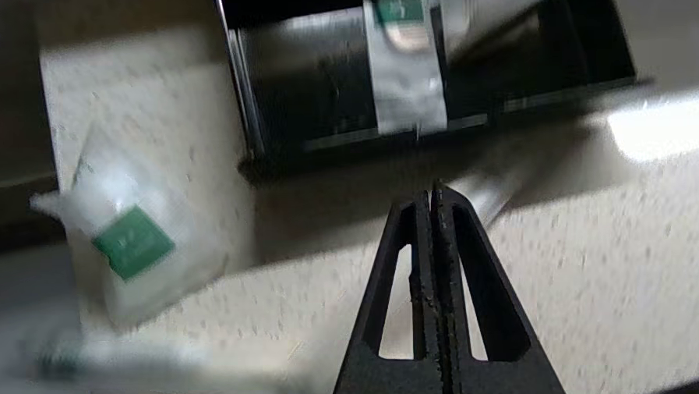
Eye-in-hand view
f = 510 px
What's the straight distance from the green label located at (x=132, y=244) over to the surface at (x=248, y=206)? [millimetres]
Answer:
64
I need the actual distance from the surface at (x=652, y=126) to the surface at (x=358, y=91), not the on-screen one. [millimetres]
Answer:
183
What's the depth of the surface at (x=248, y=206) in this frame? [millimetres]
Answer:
287
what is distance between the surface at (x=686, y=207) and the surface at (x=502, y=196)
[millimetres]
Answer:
114
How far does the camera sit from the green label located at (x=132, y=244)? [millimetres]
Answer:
248
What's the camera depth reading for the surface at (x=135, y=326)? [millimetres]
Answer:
270
